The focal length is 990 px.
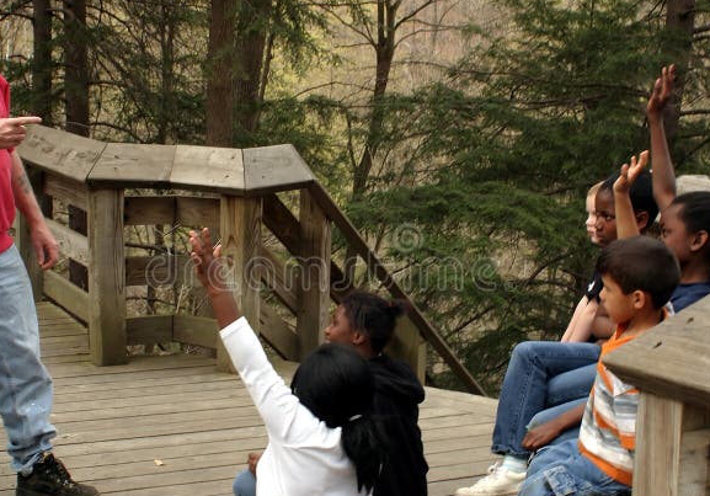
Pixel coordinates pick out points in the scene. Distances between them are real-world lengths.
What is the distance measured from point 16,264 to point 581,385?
1.99 m

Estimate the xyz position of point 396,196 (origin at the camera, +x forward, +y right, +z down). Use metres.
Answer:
(8.52, 0.36, -0.44)

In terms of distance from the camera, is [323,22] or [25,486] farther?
[323,22]

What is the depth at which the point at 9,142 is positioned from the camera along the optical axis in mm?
3041

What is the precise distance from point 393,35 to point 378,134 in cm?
535

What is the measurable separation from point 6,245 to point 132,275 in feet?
5.84

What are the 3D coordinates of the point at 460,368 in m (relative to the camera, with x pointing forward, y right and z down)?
(6.17, 0.66, 0.75)

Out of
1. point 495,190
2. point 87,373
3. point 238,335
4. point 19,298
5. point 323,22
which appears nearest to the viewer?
point 238,335

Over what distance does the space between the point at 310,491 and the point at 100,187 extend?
2773 millimetres

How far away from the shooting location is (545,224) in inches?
310

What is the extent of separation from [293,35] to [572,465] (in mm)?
7086

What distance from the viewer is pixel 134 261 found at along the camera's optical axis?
5.16m

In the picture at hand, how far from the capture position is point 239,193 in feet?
15.5

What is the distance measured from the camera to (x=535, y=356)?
11.0ft

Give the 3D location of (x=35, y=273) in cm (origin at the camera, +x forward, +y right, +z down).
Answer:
(620, -201, 16)

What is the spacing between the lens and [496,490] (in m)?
3.44

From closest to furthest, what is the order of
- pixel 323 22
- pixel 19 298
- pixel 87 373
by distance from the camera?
pixel 19 298
pixel 87 373
pixel 323 22

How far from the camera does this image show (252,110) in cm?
1154

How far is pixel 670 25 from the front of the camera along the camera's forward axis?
8.63 m

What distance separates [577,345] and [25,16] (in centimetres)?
833

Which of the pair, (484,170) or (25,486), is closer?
(25,486)

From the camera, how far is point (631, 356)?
1.90 meters

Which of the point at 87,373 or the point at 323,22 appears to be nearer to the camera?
the point at 87,373
